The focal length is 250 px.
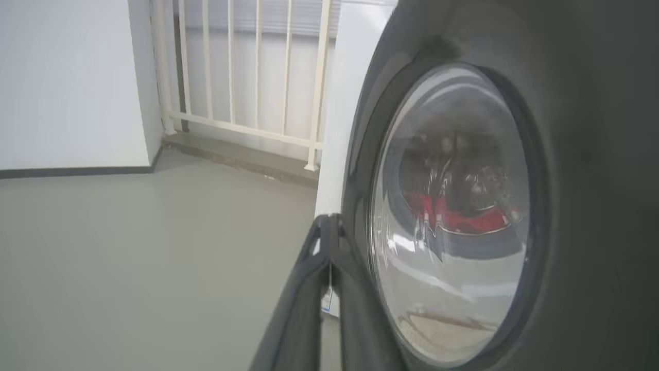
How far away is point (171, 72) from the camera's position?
1292mm

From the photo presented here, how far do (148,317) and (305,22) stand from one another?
1.181 meters

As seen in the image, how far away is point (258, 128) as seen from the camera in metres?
1.319

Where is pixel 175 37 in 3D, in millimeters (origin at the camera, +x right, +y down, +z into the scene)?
(-766, -804, 1210)

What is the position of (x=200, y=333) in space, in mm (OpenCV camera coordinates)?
(-318, 333, 609)

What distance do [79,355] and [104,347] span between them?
0.046m

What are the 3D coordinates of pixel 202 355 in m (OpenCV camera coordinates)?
(-0.290, 0.360, 0.562)

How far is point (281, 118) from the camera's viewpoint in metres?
1.262

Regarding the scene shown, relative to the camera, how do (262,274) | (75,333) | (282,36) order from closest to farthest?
(75,333)
(262,274)
(282,36)

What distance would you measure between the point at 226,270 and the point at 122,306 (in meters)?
0.276

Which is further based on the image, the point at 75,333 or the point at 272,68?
the point at 272,68

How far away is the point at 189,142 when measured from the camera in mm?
1433

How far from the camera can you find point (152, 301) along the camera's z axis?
0.661m

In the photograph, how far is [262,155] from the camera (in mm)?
1388

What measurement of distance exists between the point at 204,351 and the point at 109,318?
10.37 inches

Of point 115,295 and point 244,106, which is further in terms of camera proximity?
point 244,106

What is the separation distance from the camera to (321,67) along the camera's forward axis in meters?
1.046

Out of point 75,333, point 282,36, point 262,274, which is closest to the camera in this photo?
point 75,333

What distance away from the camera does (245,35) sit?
1.126 m

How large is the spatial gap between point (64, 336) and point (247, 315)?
0.410m

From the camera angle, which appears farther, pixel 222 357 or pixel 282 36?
pixel 282 36

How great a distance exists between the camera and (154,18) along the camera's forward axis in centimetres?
116.1

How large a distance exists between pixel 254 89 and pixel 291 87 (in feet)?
0.660
